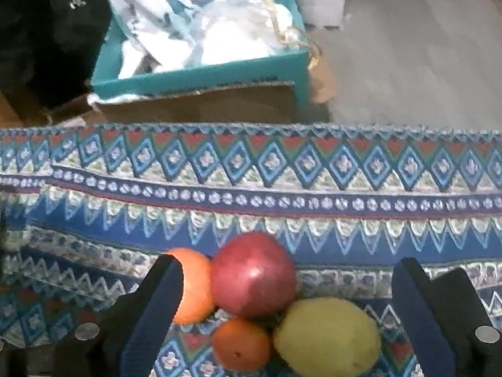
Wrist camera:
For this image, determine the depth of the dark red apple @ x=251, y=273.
244 mm
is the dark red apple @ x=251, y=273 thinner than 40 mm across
no
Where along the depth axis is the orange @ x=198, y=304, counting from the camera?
255 mm
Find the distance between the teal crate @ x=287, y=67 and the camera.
516 mm
